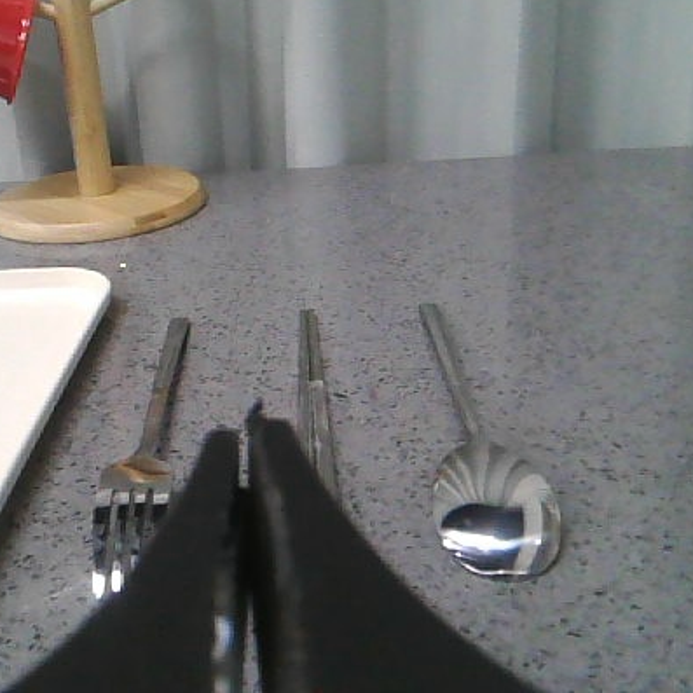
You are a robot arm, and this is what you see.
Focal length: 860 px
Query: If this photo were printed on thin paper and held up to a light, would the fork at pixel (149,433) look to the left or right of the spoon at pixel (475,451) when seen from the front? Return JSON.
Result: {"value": "left"}
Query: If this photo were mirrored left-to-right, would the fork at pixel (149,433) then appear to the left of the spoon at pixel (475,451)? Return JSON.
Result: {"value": "no"}
